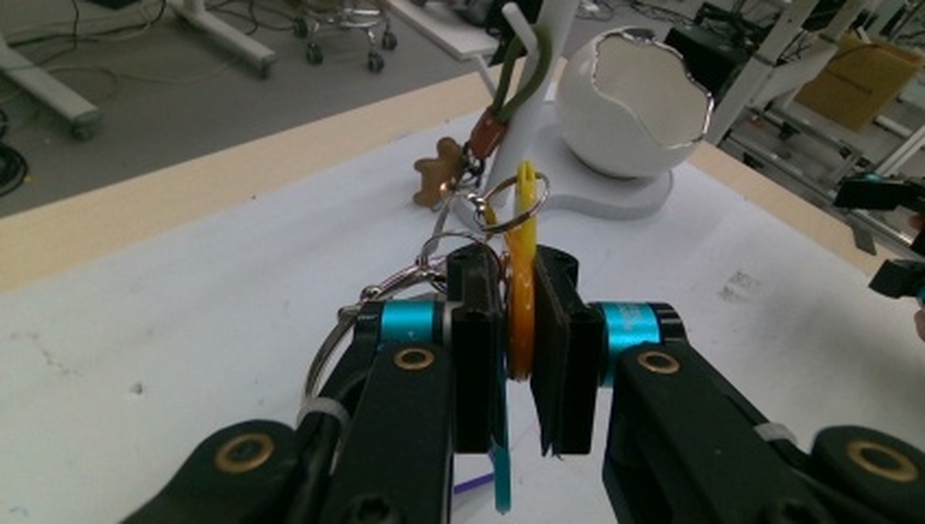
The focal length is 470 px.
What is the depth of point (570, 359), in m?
0.078
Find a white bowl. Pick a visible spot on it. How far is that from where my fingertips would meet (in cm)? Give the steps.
Where the fingertips would meet: pixel (505, 288), depth ≈ 11.2 cm
White bowl: pixel (620, 81), depth ≈ 45.2 cm
Forward = object depth - fingertip depth = 45.2 - 11.2 = 34.0 cm
Right of the fingertips ≈ 14.3 cm
Down from the fingertips ≈ -17.8 cm
Total distance = sqrt(forward^2 + right^2 + down^2) = sqrt(34.0^2 + 14.3^2 + (-17.8)^2) = 41.0 cm
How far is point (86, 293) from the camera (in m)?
0.256
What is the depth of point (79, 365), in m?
0.230
